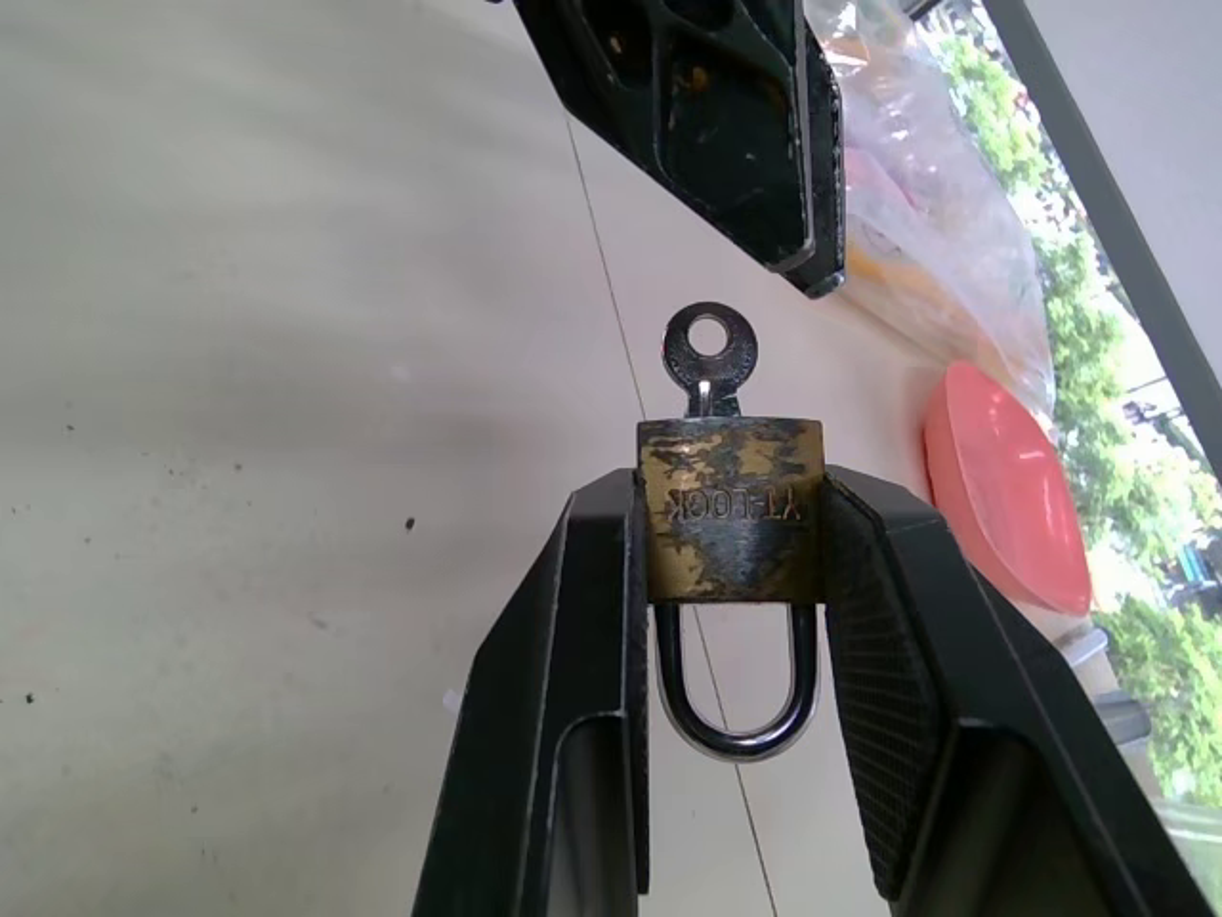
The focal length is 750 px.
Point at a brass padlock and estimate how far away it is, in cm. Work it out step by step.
Location: (732, 482)
Endpoints: (731, 310), (731, 759)
Size in pixels = 759 - 310 = 449 px
Actual size ≈ 6.0 cm
Distance from the camera = focal length * actual size / size in pixels = 750 * 6.0 / 449 = 10.0 cm
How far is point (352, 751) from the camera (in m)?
0.178
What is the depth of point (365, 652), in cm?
19.1
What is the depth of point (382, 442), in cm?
22.1
